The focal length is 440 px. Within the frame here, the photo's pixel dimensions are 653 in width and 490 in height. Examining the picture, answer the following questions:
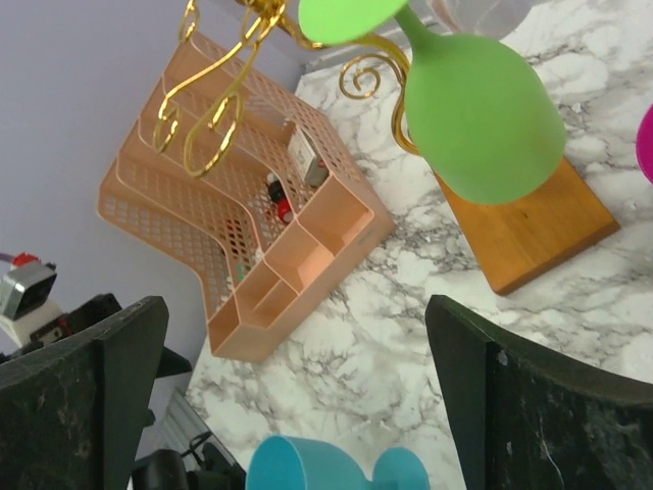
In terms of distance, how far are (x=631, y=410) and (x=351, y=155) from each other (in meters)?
0.674

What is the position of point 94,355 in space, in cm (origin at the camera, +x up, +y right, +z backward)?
(-2.5, -5.2, -9.8)

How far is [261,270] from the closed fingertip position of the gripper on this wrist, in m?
0.513

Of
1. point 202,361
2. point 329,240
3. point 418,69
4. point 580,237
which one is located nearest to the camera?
point 418,69

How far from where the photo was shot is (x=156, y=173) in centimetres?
75.6

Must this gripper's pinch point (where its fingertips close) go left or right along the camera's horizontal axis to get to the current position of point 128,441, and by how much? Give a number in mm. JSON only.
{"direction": "left", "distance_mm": 43}

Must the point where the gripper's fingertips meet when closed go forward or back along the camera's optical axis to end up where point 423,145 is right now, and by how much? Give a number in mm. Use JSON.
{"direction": "forward", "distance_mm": 116}

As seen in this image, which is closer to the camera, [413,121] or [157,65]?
[413,121]

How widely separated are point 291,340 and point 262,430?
0.139 meters

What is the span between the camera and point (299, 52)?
3.024 ft

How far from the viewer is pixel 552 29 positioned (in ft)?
1.660

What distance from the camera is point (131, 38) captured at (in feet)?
2.511

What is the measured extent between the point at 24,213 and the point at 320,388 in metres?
0.552

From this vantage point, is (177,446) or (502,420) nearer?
(502,420)

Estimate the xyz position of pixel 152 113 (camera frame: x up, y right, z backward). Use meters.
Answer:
(0.208, -0.277, -0.693)

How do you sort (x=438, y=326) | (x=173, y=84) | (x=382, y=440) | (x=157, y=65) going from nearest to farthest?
(x=438, y=326)
(x=382, y=440)
(x=173, y=84)
(x=157, y=65)

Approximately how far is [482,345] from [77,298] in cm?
81.5

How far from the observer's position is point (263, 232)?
695 mm

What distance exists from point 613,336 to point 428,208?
25.1cm

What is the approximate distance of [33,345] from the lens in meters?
0.384

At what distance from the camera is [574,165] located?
1.429 ft

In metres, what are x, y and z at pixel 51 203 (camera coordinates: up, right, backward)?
(0.069, -0.460, -0.721)

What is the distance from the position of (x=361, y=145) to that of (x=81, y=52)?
49.5 centimetres

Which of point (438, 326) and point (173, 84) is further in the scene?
point (173, 84)

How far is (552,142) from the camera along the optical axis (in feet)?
0.858

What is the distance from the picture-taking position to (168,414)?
89.1 cm

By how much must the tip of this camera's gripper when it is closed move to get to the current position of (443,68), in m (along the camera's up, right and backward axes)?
(0.110, 0.069, -0.079)
